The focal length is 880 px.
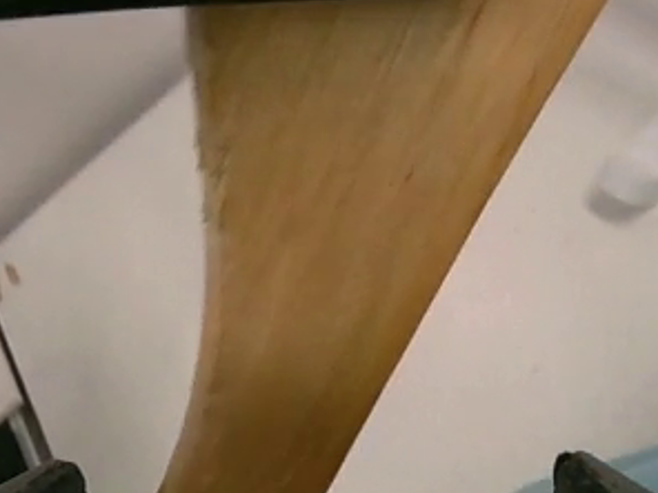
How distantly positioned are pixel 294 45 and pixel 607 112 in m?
0.467

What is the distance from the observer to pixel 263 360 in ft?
0.347

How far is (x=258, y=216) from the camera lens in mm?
98

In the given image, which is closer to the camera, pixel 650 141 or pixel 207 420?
pixel 207 420

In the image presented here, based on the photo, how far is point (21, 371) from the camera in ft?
2.128

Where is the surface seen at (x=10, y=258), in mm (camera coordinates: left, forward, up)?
(261, 728, -11)

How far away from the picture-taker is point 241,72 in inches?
3.61

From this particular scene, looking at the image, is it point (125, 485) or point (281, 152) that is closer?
point (281, 152)

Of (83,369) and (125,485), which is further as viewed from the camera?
(83,369)

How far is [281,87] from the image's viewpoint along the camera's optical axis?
93 mm

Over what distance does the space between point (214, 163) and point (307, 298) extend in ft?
0.063

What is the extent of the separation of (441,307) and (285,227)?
41.3cm

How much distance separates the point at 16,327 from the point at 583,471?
61.5cm

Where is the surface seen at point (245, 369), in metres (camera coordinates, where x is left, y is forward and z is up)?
(0.010, 0.106, -0.015)

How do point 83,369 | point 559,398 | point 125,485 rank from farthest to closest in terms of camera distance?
point 83,369, point 125,485, point 559,398

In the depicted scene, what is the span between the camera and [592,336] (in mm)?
450

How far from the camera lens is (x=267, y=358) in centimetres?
10.6

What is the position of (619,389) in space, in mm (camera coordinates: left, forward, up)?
(-145, 429, -71)

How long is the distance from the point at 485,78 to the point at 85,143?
2.336 ft

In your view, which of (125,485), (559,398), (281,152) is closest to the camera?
(281,152)

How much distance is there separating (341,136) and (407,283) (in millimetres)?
20

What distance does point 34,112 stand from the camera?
730mm

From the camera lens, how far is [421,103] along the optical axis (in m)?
0.094
